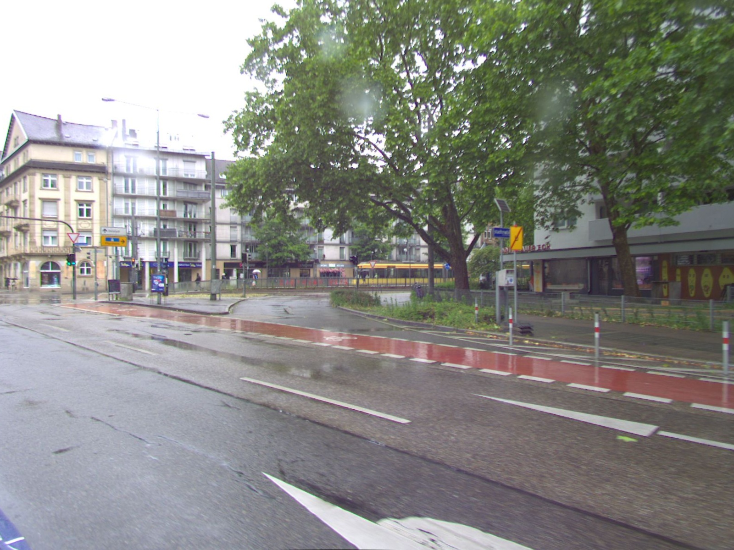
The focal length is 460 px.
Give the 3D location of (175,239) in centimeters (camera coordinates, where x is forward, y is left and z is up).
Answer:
(6221, 2663, 486)

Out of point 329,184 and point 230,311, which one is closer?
point 230,311

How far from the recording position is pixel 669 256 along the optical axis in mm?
28564

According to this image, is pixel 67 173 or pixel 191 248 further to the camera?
pixel 191 248

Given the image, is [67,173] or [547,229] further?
[67,173]

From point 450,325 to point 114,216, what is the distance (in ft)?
192

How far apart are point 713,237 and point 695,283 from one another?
268cm

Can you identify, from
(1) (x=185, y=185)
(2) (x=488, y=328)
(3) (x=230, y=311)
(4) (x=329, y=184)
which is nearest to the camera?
(2) (x=488, y=328)

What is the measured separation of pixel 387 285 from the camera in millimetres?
52451

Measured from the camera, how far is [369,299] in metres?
25.0

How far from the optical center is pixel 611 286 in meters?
32.0

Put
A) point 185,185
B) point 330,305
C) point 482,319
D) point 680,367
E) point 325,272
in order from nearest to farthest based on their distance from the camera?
point 680,367 → point 482,319 → point 330,305 → point 185,185 → point 325,272

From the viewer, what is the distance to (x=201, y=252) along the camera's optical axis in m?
67.1

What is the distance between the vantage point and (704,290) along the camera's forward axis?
88.0 ft

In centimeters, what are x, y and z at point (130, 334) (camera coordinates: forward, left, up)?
(1269, 675, -166)

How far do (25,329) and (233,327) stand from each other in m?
6.22

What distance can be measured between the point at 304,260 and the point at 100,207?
28.4m

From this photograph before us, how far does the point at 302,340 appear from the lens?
11.3m

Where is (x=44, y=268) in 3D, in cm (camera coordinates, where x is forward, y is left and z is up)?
(6482, 4756, 93)

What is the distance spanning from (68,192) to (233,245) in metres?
22.8

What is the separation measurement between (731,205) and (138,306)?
31.6 metres

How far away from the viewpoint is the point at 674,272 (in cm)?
2827

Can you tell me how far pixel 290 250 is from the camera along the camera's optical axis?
65.6 metres
